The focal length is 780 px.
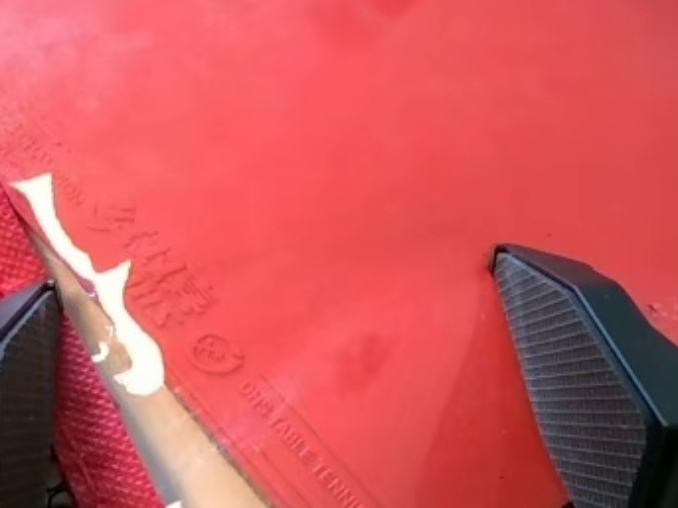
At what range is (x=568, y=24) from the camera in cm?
14.2

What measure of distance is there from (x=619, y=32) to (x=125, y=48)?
8.9 centimetres

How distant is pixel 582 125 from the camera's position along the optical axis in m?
0.136

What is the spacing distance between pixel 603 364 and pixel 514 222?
4.1 cm

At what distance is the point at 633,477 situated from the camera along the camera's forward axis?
86mm

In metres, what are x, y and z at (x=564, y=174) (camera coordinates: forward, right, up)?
(0.133, 0.037, 0.013)

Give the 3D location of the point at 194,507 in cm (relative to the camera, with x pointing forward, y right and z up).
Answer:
(11.4, -2.1, -3.7)

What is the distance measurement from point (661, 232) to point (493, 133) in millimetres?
31

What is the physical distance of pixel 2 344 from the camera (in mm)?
95

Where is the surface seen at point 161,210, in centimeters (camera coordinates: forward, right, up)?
(12.8, -3.0, 0.7)

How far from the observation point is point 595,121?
136mm

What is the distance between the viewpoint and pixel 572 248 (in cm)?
12.8

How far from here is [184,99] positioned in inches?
5.34

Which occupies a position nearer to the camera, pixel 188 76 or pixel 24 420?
pixel 24 420

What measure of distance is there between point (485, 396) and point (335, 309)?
0.086 feet

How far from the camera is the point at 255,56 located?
0.140 meters

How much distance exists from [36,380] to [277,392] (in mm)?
36

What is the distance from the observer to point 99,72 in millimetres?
137

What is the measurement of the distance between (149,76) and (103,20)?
0.049 feet
